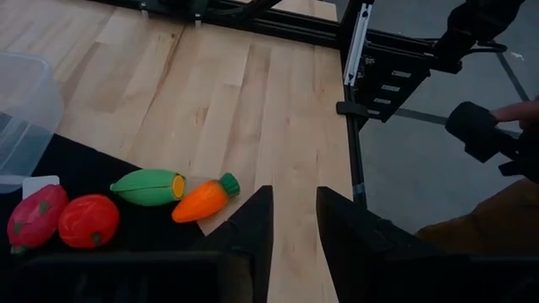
Looking across the image horizontally, which side of the gripper fingers is the orange toy carrot on?
left

In the frame, are the jaws right or left of the lime-green toy fruit at (150, 188)?
right

